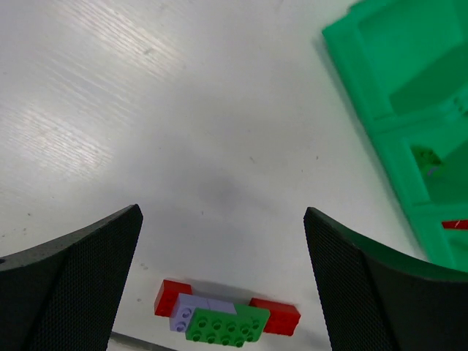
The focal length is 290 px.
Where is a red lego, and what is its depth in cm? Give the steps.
Pixel: (170, 290)
Opposite edges: (167, 316), (178, 283)
Apparent size = √((178 − 167)² + (316 − 283)²) = 35 px
Real size ≈ 3.5 cm
Distance = focal length × real size / apparent size = 290 × 3.5 / 35 = 29.0 cm
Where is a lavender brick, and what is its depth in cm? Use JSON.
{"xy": [187, 303], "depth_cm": 28.7}
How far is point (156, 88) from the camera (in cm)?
26.4
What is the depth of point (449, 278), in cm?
6.0
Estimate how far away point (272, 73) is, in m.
0.289
